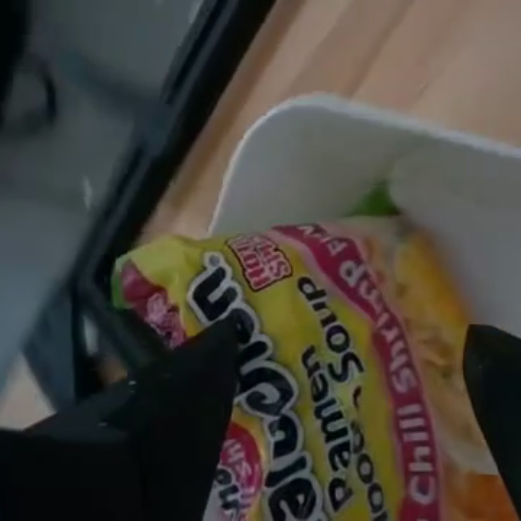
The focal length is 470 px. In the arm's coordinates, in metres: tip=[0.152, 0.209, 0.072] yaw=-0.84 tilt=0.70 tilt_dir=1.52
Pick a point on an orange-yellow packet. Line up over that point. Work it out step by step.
Orange-yellow packet: pixel (346, 388)
Spot straight below the gripper: (421, 341)
Error right in the image ≈ -0.011 m
Error up in the image ≈ -0.012 m
Image right, in the arm's axes = (cos(yaw), sin(yaw)) = (cos(-0.84), sin(-0.84)) = (0.667, -0.745)
Image up, in the arm's axes = (-sin(yaw), cos(yaw)) = (0.745, 0.667)
Move = error right × image right + error up × image up = -0.011 × (0.667, -0.745) + (-0.012) × (0.745, 0.667) = (-0.016, 0.000) m
New position = tip + move = (0.152, 0.209) + (-0.016, 0.000) = (0.136, 0.209) m
Distance to move = √((-0.016)² + 0.000²) = 0.016 m
Already lined up (within 0.02 m)? 0.016 < 0.02, so yes
